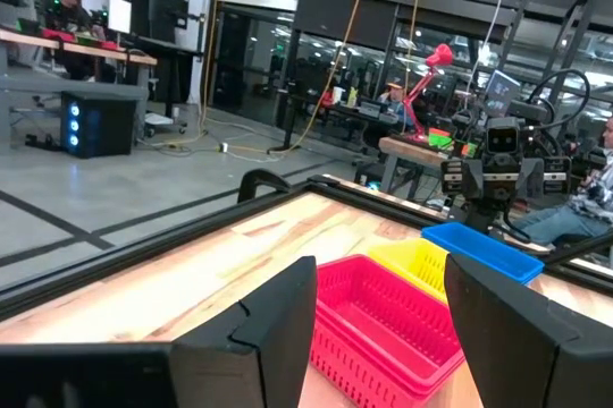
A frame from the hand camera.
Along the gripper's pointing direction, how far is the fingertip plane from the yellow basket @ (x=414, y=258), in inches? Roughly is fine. About 13 inches along the axis.
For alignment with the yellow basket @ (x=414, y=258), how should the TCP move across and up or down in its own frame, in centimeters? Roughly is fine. Go 8 centimeters to the right and 17 centimeters down.
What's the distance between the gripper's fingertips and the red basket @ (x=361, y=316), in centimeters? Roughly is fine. 31 centimeters.
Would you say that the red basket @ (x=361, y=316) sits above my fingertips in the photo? No.
